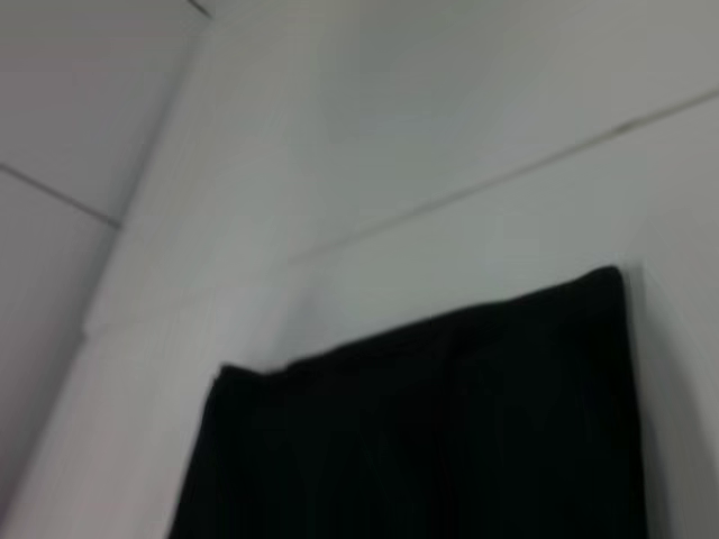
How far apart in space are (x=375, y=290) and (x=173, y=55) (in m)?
0.795

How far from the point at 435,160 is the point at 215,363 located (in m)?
0.251

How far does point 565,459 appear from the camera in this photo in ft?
0.969

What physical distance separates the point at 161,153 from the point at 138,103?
0.117 meters

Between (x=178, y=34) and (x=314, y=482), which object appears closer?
(x=314, y=482)

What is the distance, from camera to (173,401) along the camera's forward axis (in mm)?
589

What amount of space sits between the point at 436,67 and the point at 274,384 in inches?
10.63

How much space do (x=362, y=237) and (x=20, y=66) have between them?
680 millimetres

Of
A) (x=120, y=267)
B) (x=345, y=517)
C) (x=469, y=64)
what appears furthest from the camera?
(x=120, y=267)

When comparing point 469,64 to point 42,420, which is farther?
point 42,420

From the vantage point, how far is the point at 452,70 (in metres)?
0.510

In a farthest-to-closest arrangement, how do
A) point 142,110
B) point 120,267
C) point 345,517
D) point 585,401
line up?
1. point 142,110
2. point 120,267
3. point 345,517
4. point 585,401

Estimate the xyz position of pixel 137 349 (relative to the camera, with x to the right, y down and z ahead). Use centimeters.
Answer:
(-23.5, 8.1, 70.0)

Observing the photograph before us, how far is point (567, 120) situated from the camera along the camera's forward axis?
0.393 meters

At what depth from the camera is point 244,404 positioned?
486mm

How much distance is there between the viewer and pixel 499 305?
14.29 inches

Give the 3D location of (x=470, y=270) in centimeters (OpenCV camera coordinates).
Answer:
(6.0, -0.1, 39.4)

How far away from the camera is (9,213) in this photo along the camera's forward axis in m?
0.880

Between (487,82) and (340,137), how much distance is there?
0.529 ft

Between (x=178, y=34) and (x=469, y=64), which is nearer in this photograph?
(x=469, y=64)

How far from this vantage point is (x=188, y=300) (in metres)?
0.669

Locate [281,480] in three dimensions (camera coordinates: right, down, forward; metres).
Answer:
(-0.053, 0.130, 0.423)

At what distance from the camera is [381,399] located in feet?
1.296
